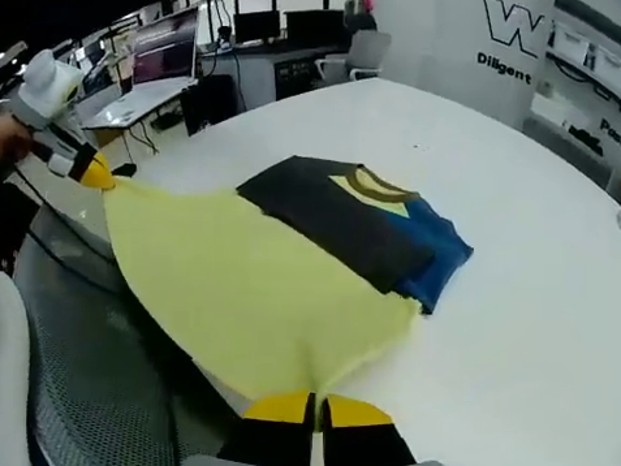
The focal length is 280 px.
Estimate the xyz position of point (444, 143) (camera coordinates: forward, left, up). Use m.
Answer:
(0.605, -0.331, 0.233)

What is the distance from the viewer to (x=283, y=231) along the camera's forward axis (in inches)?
14.26

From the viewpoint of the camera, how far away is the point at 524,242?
0.367m

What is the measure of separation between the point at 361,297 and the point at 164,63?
846 millimetres

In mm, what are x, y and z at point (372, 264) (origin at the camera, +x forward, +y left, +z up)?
(330, -77, -39)

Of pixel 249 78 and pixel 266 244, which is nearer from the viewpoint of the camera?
pixel 266 244

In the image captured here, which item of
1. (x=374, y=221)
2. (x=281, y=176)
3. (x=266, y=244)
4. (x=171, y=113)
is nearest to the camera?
(x=266, y=244)

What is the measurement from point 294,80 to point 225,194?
6.984 ft

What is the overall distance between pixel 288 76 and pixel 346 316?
2332 millimetres

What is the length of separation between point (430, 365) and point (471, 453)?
0.365ft

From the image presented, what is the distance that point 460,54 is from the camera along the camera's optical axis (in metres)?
1.871

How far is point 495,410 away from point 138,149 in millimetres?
3293

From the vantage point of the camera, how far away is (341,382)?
23.4 cm

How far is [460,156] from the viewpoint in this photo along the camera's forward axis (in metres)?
0.562

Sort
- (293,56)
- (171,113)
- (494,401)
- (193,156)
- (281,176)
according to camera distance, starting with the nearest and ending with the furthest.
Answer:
(494,401) → (281,176) → (193,156) → (293,56) → (171,113)

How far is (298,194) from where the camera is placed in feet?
1.417

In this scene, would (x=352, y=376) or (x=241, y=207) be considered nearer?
(x=352, y=376)

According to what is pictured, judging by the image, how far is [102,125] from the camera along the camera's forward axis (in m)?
0.536

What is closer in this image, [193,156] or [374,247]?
[374,247]

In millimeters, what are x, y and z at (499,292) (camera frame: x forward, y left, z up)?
(301, -256, -72)

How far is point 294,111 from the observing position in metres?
0.740

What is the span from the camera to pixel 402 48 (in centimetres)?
210.7

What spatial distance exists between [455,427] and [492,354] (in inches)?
3.91
